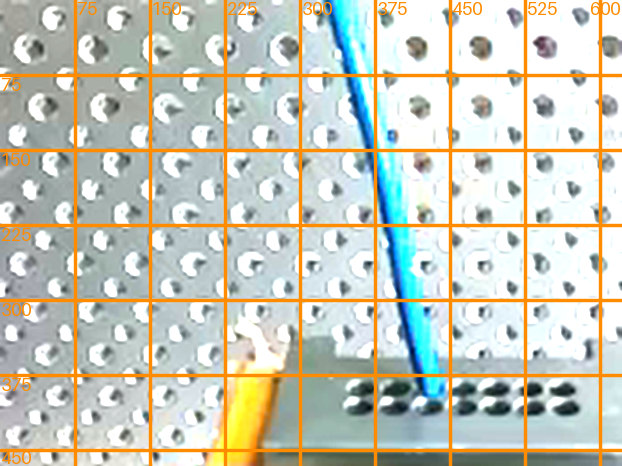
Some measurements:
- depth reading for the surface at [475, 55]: 329 mm
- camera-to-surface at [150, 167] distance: 363 mm
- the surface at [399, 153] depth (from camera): 347 mm
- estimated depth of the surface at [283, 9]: 328 mm
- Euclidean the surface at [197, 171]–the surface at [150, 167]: 15 mm
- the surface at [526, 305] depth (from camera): 370 mm
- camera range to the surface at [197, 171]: 361 mm
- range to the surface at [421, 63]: 330 mm
